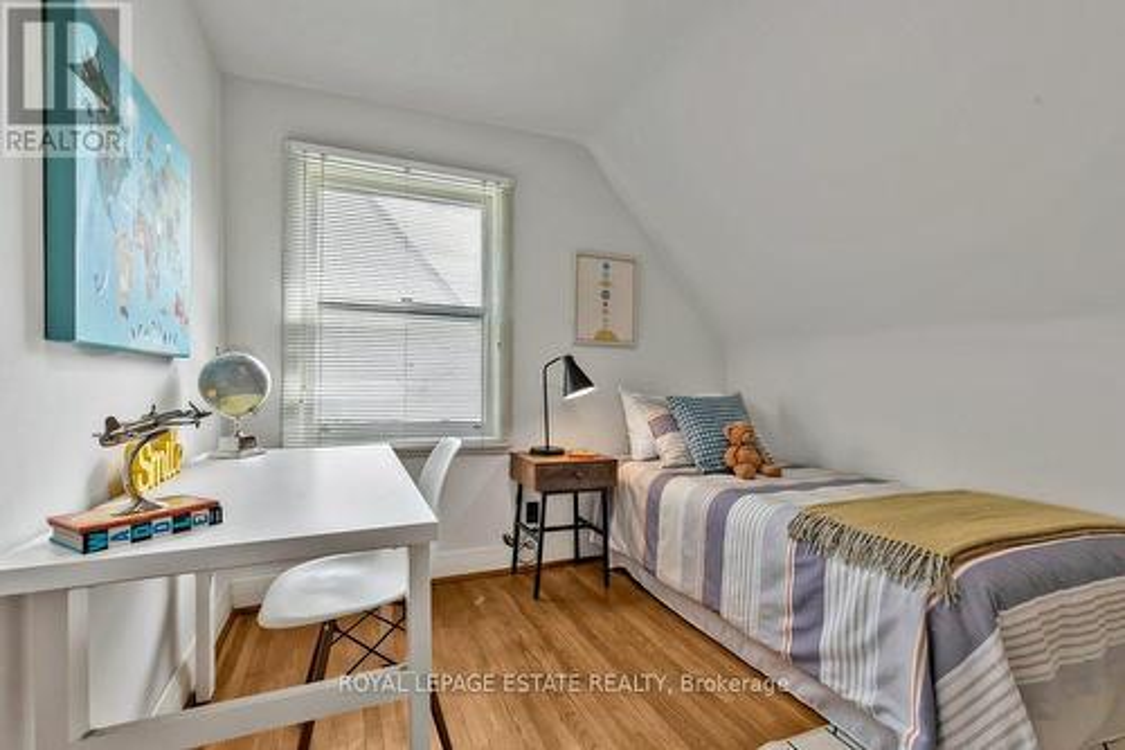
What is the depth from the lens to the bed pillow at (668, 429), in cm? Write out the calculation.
Edges: (653, 397), (677, 468)
Physical span across the line of sight ≈ 39.9 cm
Apparent span = sqrt((677 - 653)^2 + (468 - 397)^2) = 75 px
Focal length ≈ 490 px
Depth = focal length * physical span / apparent span = 490 * 39.9 / 75 = 260.7 cm
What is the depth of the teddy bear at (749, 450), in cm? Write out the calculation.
Edges: (731, 422), (767, 477)
Physical span across the line of sight ≈ 31.3 cm
Apparent span = sqrt((767 - 731)^2 + (477 - 422)^2) = 66 px
Depth = focal length * physical span / apparent span = 490 * 31.3 / 66 = 232.4 cm
